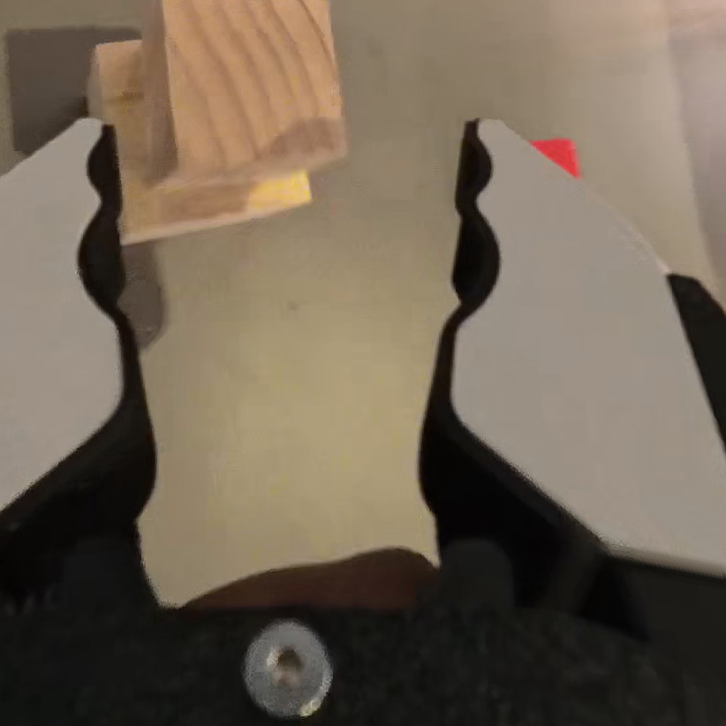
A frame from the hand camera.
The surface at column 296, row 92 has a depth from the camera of 15cm.
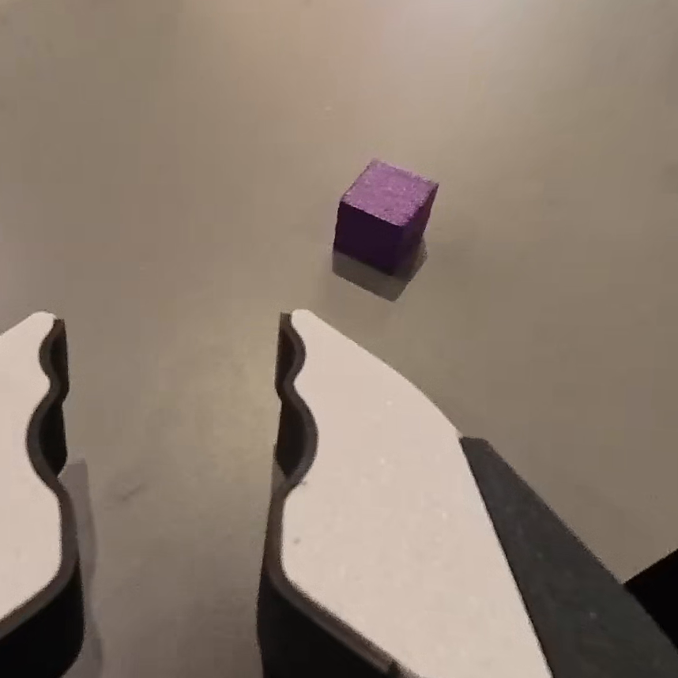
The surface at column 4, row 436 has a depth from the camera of 8cm.
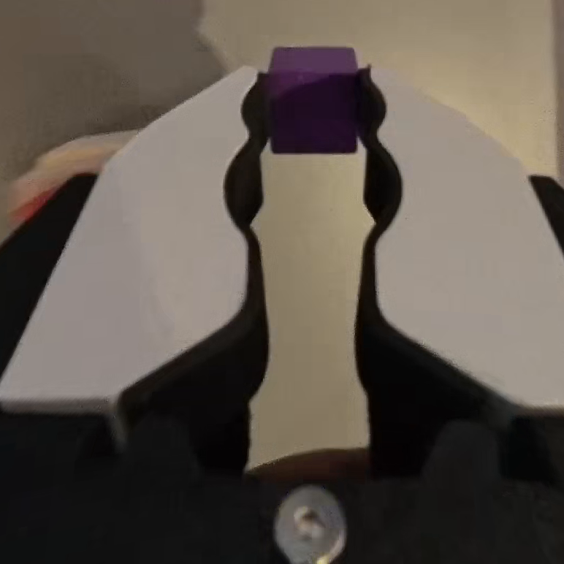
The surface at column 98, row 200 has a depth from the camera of 9cm.
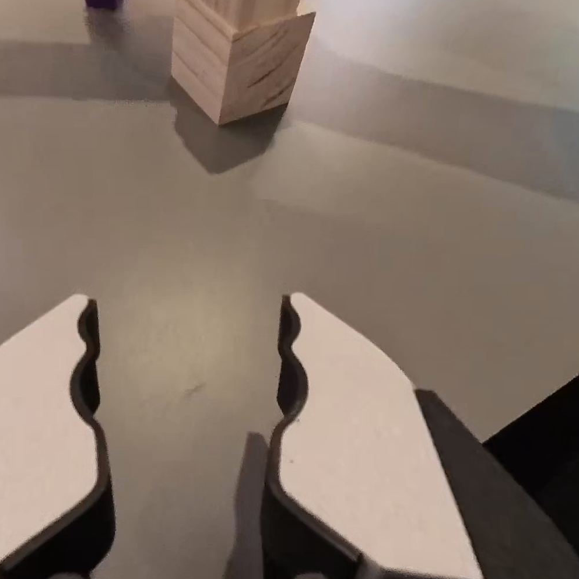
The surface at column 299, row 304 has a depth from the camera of 12cm.
